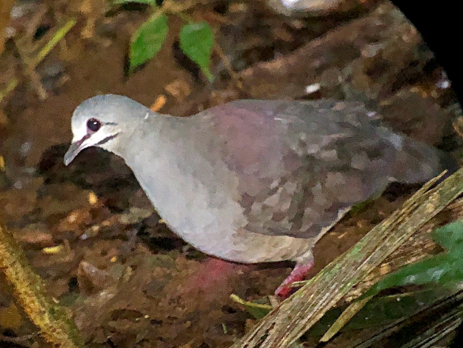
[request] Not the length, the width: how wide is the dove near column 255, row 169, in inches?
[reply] 4.0 inches.
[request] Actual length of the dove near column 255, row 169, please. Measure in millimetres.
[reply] 235 millimetres.
